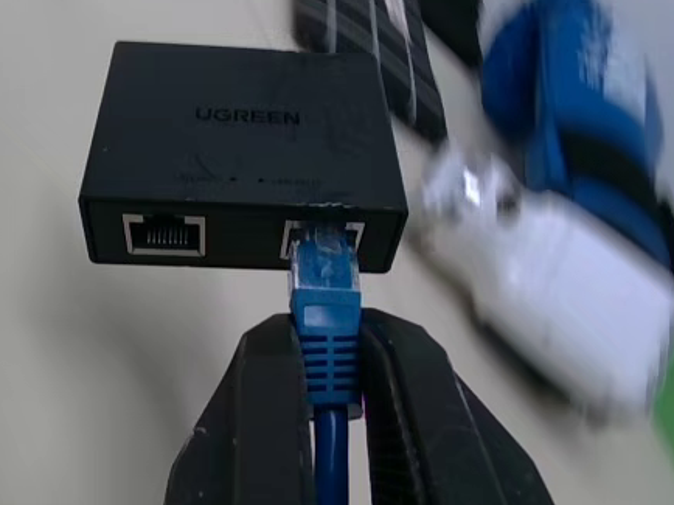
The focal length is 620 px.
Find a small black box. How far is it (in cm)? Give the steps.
Pixel: (239, 137)
Endpoints: (91, 151), (396, 164)
Size in the image = √((396 - 91)² + (164 - 151)²) = 305 px
True size ≈ 5.6 cm
Depth = focal length × true size / size in the image = 620 × 5.6 / 305 = 11.4 cm
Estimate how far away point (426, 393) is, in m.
0.071
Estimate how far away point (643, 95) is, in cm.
47.5
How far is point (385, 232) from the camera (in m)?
0.111
